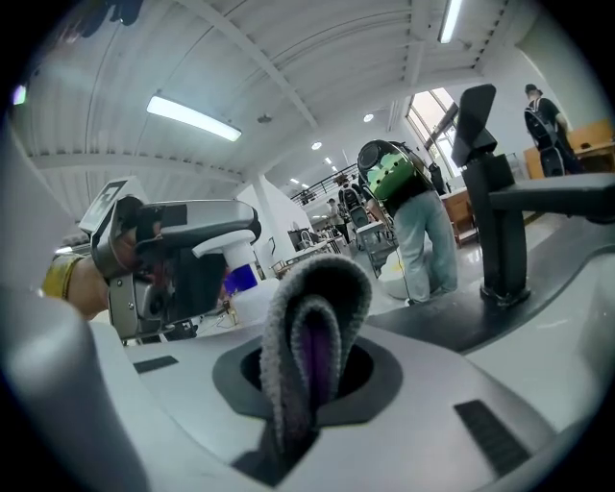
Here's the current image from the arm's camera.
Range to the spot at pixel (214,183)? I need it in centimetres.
271.9 cm.
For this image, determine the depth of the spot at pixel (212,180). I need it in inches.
102.0 in.
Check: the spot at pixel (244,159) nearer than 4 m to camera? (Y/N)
Y.
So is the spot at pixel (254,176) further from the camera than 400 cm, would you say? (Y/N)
N.
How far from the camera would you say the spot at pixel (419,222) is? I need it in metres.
0.914 m.
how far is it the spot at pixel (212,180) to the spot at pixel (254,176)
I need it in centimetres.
91.5 cm.
